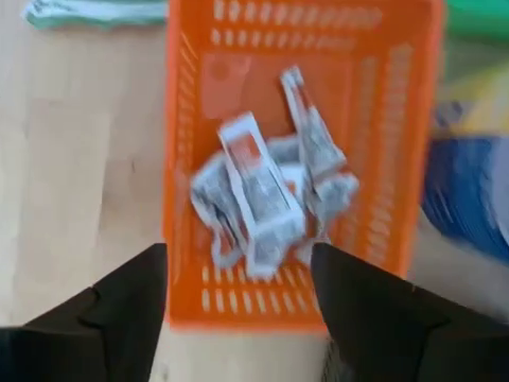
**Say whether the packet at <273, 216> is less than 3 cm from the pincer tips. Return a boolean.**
False

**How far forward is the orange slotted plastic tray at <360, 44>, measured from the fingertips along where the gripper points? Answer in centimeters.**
10.2

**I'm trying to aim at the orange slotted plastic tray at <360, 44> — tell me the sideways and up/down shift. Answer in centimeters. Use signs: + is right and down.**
+7.1, -6.9

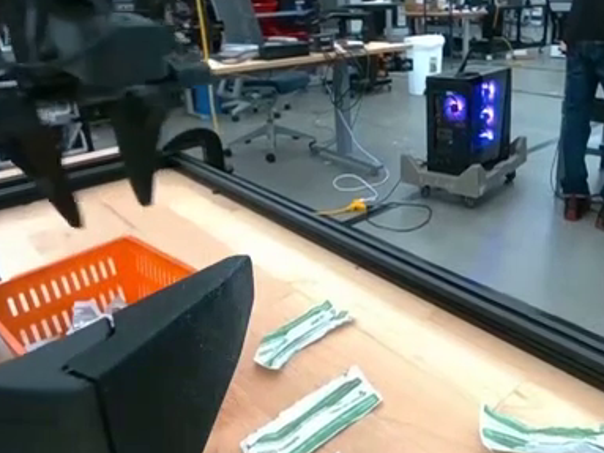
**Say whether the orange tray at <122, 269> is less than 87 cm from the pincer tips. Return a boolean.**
True

